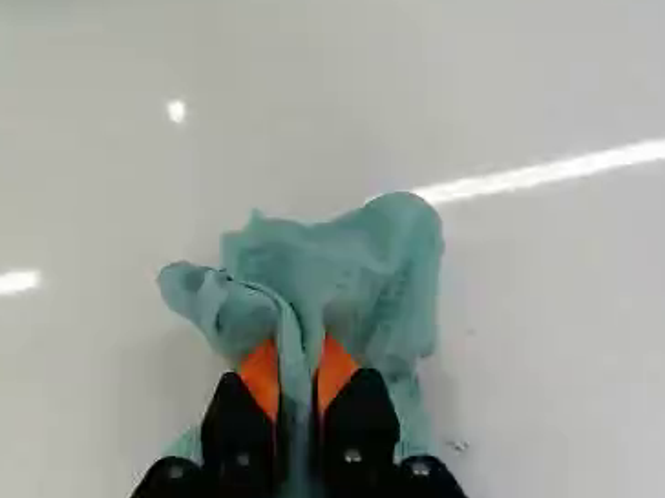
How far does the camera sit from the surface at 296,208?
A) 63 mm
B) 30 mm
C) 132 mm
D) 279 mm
D
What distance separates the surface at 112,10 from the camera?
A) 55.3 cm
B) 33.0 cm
B
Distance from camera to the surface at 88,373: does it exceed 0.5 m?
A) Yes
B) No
B
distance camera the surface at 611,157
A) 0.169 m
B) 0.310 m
B
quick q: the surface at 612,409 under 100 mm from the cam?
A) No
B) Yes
A
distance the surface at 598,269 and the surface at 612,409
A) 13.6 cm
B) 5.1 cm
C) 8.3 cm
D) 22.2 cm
C
